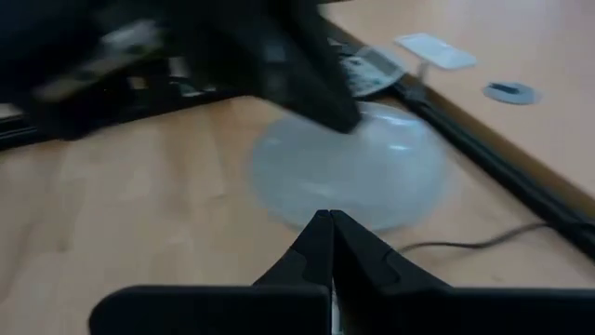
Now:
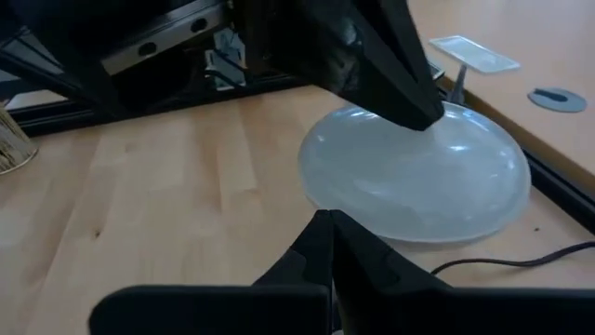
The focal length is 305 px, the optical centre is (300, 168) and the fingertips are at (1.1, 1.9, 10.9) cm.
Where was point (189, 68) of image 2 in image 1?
[129, 90]
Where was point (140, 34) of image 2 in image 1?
[80, 64]
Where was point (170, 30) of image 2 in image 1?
[107, 58]
